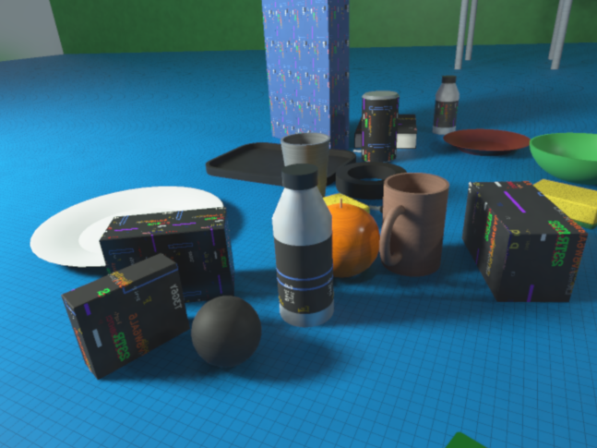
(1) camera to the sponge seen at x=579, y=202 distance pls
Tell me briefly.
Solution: It's 543 mm away.
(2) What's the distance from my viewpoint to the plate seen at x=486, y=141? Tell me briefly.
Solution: It's 894 mm away.
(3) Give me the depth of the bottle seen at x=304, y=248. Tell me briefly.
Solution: 362 mm, roughly.
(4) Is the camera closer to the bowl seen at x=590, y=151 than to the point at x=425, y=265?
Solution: no
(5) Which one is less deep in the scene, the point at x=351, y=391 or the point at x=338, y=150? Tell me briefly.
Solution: Looks like the point at x=351, y=391.
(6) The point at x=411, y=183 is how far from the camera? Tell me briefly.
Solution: 484 mm, roughly.
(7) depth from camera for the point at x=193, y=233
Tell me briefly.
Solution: 408 mm from the camera.
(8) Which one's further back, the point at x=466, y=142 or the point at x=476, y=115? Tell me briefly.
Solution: That would be the point at x=476, y=115.
